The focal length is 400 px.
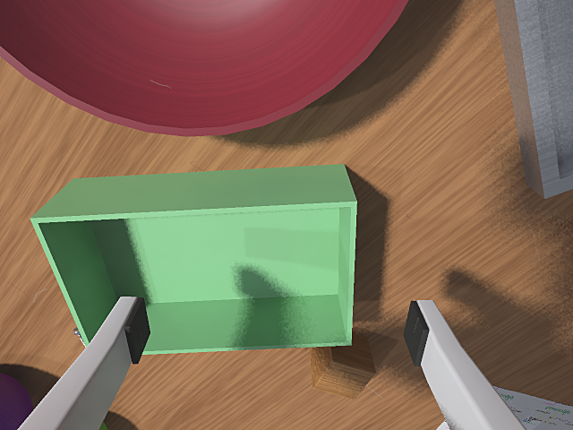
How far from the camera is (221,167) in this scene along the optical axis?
0.20 m

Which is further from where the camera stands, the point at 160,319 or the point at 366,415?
the point at 366,415

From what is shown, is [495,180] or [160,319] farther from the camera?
[160,319]

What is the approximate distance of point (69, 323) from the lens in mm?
250

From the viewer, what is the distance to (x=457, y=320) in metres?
0.25

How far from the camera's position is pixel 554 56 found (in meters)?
0.17

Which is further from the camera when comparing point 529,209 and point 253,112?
point 529,209

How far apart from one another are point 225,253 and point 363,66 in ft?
0.39

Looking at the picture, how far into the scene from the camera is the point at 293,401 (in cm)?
29.1

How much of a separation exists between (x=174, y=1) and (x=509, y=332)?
26.8cm

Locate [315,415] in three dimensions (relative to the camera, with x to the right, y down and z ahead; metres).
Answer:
(0.022, 0.151, 0.299)

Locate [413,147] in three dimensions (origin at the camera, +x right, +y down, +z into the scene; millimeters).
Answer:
(62, -33, 194)

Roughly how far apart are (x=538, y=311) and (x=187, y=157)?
0.23 meters

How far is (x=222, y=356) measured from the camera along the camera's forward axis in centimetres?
26.6

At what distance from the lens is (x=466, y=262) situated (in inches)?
9.02

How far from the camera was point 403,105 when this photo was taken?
18.4 centimetres

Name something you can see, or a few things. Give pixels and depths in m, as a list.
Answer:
- block (343, 367): 0.230 m
- tray (209, 255): 0.221 m

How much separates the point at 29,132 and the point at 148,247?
0.08 meters
